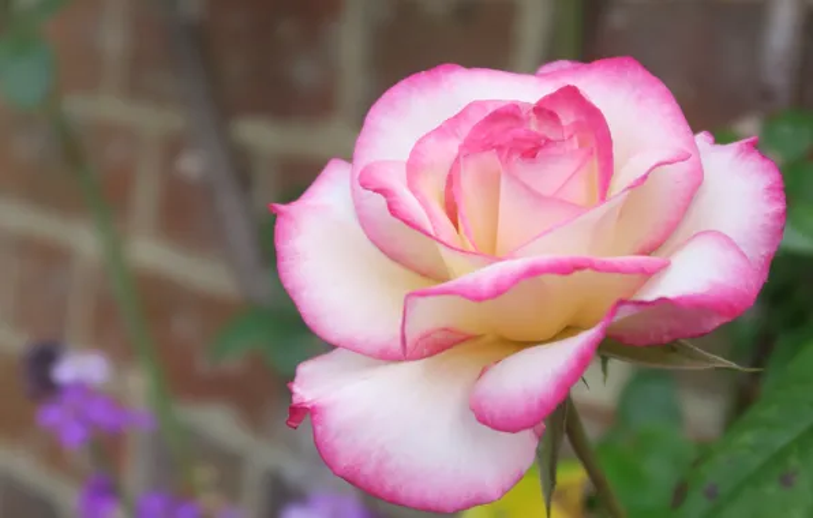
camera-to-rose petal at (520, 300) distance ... 25.5 centimetres
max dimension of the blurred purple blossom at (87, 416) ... 4.0 centimetres
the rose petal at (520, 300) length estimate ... 4.8 centimetres
